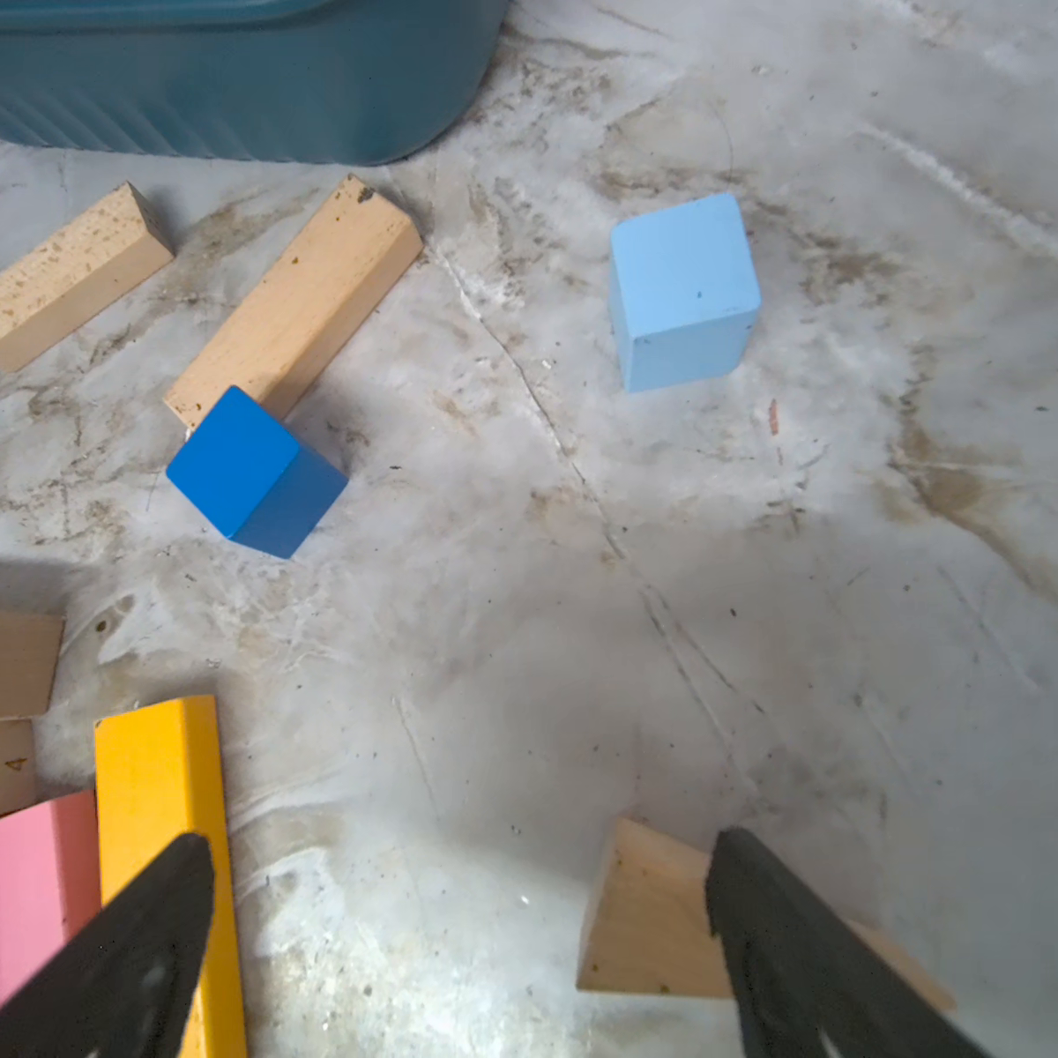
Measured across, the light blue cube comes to 32mm.
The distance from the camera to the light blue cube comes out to 136mm.
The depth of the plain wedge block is 113mm.
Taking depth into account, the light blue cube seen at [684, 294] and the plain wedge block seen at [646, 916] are 122mm apart.
